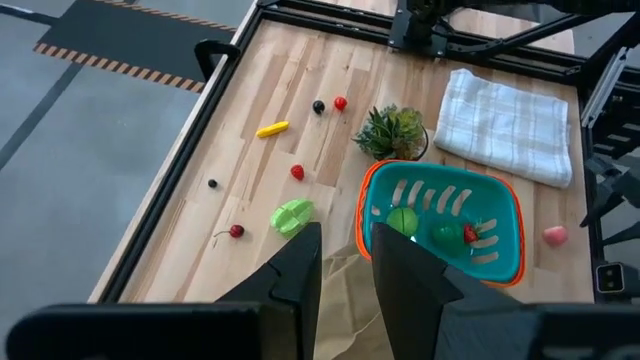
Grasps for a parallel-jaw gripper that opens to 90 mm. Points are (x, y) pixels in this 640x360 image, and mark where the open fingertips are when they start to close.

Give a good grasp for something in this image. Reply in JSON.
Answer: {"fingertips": [[274, 202], [311, 234]]}

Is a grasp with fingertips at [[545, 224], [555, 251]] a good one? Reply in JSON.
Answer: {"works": true}

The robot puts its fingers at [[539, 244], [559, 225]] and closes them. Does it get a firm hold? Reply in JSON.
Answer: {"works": true}

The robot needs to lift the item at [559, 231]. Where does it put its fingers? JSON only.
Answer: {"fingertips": [[549, 225], [555, 251]]}

